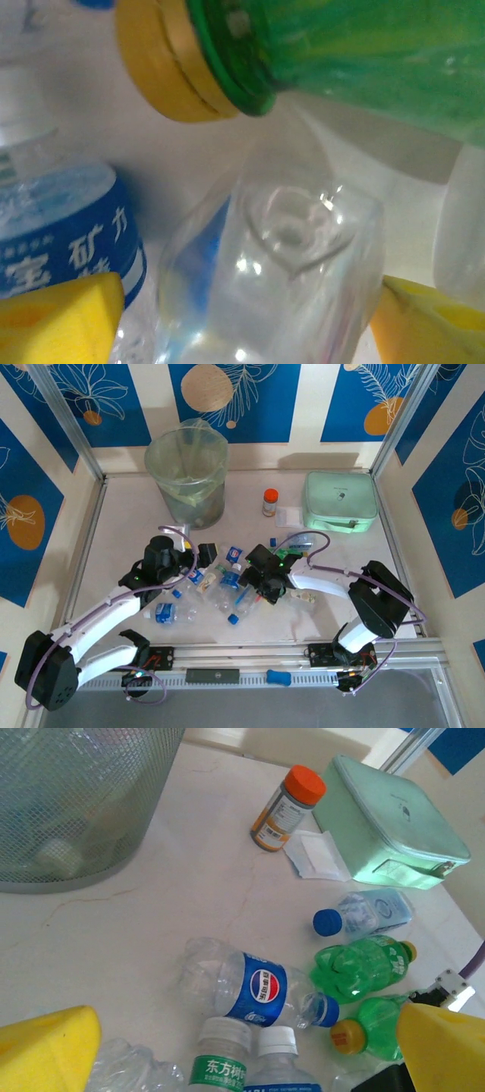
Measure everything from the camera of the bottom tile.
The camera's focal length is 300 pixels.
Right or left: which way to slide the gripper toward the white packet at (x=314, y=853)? I'd say right.
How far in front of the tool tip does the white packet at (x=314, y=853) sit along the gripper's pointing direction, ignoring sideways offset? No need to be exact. 0.39 metres along the approach axis.
